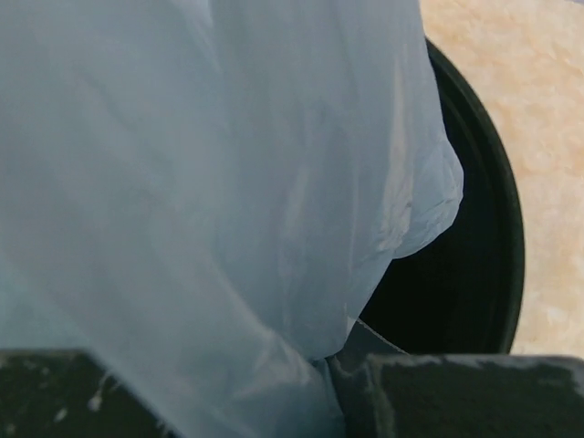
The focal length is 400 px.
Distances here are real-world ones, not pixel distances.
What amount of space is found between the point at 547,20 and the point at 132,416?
56.1cm

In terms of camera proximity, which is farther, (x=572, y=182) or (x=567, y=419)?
(x=572, y=182)

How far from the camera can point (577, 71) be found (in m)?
0.425

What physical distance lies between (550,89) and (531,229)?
0.523ft

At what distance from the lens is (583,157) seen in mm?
410

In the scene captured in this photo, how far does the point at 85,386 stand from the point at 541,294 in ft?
1.496

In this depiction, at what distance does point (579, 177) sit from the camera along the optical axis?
0.407 metres

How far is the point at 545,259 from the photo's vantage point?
397 millimetres

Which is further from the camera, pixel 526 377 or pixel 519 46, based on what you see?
pixel 519 46

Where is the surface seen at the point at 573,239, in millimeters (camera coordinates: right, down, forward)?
(294, 21, 398)

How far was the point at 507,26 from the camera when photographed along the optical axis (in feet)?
1.444

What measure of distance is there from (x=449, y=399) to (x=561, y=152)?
0.479 meters

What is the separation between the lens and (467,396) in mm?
31

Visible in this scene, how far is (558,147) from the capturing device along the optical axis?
1.357ft

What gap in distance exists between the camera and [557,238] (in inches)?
15.72

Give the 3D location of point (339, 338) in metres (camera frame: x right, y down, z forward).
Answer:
(0.010, 0.025, 0.083)

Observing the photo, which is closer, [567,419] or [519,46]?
[567,419]
